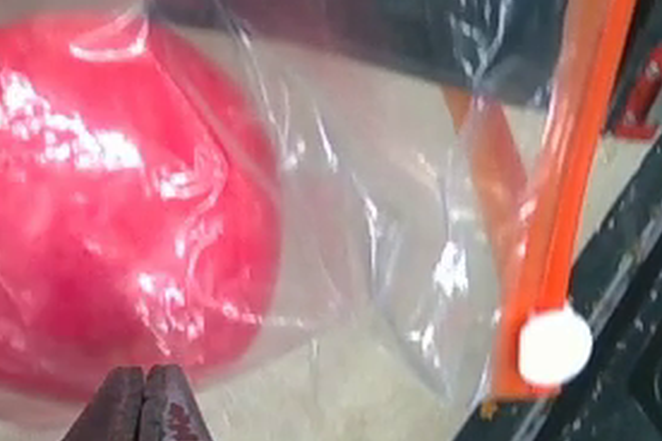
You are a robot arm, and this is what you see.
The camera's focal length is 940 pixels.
Any idea how far the red fruit at pixel [65, 233] is from the white slider at pixel [552, 346], in metres? Answer in JSON.
Answer:
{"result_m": 0.096}
Looking at the picture, what's the actual width of the white slider, in metres? Answer in JSON.
Answer:
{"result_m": 0.016}
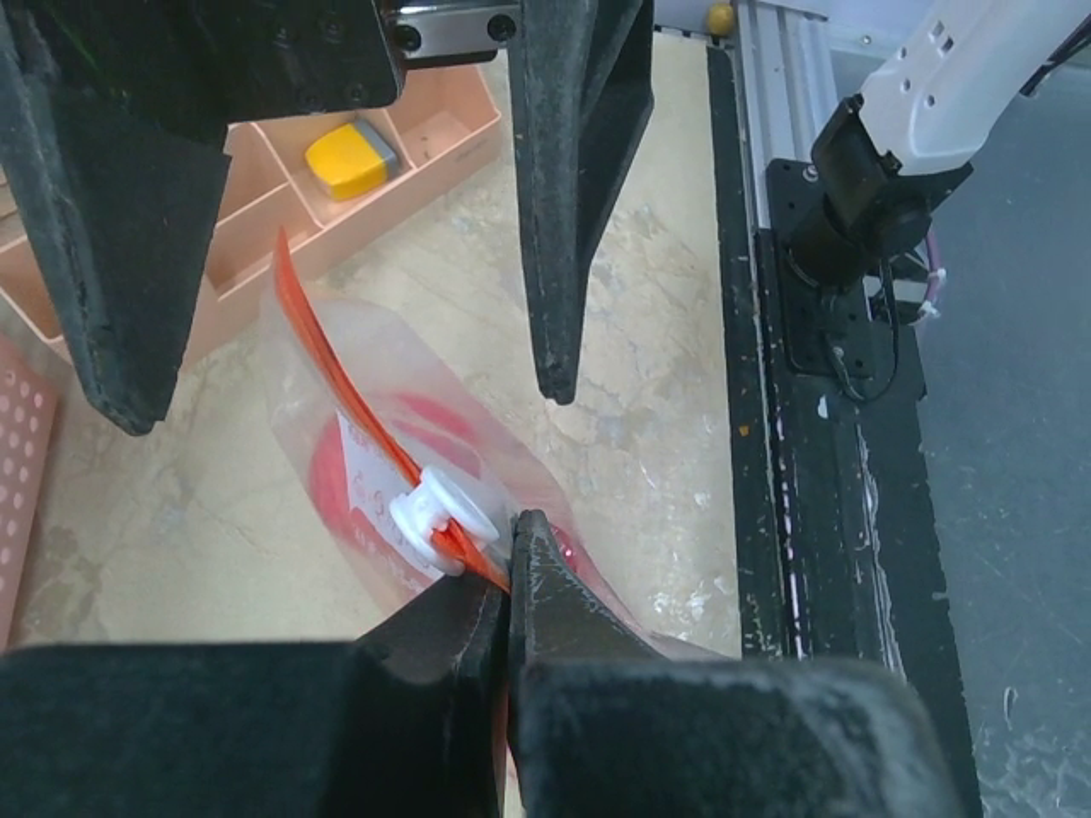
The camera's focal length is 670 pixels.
Looking at the picture, what's the actual width of the yellow block, in metres? Answer in JSON.
Answer:
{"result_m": 0.053}
